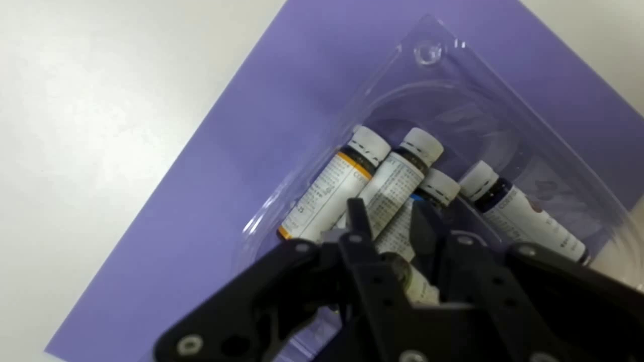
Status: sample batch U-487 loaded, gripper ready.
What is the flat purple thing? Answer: A sheet or mat
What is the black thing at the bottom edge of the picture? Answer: A robot gripper
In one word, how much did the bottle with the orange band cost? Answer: Unknown
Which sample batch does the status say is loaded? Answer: U-487
How much distance separates the camera from the lone bottle at (x=526, y=221)? Reply in plain English. Answer: 21.1 cm.
which one closer to camera, point (x=269, y=280) or the purple mat at (x=201, y=201)? Reply in plain English. Answer: Looks like point (x=269, y=280).
